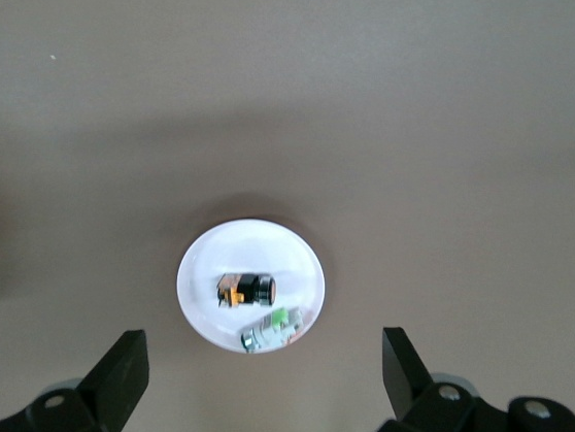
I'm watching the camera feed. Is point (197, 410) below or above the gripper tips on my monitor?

Below.

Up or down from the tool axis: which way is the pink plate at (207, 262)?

Down.

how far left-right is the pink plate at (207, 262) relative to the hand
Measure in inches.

4 in left.

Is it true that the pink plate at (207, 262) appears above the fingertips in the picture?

Yes.

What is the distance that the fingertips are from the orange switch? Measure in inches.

13 in.

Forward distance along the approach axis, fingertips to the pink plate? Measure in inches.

13 in.

